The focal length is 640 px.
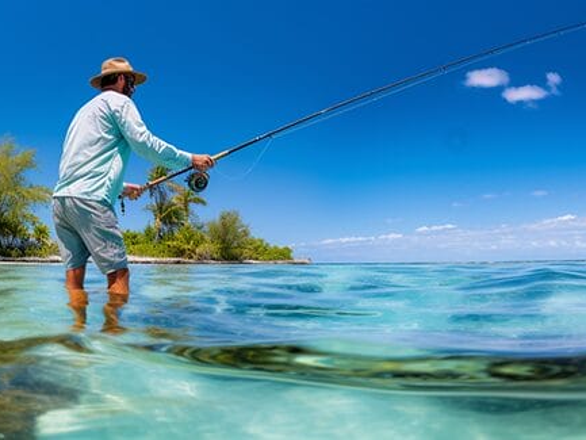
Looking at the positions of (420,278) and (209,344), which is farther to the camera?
(420,278)

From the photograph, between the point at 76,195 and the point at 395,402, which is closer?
the point at 395,402

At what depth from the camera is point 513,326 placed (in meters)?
3.86

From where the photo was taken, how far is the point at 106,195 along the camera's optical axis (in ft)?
14.9

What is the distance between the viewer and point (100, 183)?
452cm

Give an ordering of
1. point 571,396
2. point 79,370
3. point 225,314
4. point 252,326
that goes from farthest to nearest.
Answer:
point 225,314 > point 252,326 > point 79,370 > point 571,396

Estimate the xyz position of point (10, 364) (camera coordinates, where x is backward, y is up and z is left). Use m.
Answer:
(-2.45, -0.57, 1.11)

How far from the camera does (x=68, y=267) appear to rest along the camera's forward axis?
4847 mm

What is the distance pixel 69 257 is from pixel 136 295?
1280mm

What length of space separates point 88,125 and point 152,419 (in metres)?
3.07

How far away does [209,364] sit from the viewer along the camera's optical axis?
2.47m

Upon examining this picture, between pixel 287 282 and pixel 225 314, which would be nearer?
pixel 225 314

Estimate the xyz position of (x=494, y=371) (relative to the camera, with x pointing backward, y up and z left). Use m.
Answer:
(-2.29, -0.53, -0.71)

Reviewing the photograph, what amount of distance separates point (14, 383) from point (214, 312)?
261 centimetres

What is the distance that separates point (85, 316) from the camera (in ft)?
12.4

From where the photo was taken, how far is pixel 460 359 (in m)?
2.49

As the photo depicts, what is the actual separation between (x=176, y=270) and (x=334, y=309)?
14.2 meters

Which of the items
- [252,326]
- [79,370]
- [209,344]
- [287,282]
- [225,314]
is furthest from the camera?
[287,282]

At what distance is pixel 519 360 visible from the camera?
2454mm

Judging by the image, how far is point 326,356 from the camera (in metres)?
2.56

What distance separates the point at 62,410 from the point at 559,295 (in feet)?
16.4

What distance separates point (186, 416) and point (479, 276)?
7.88 m

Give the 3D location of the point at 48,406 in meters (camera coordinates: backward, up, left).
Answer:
(-2.00, -0.60, 0.79)
